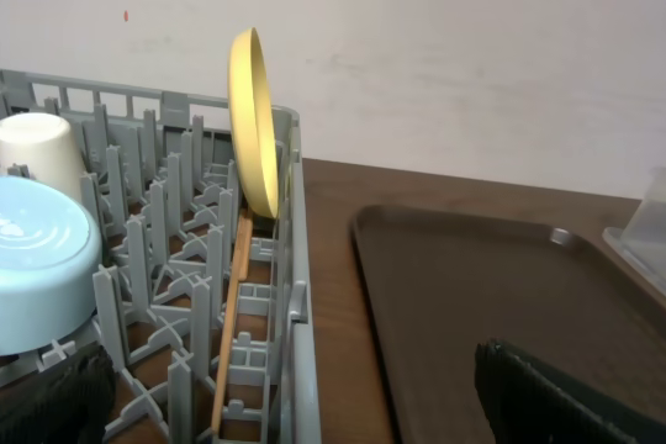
In the wrist view, the vertical jog that puts the tool tip in line with the yellow plate at pixel x=249, y=91 is 0.026 m up.
The left/right displacement of the brown tray at pixel x=474, y=278 relative to the tool tip is 0.192 m right.
In the pointing direction, the distance still to close between the jaws and the brown tray at pixel x=474, y=278 is 0.277 m.
The yellow plate at pixel x=249, y=91 lies at roughly 0.316 m from the camera.
For alignment with the yellow plate at pixel x=249, y=91, the direction of travel is left.
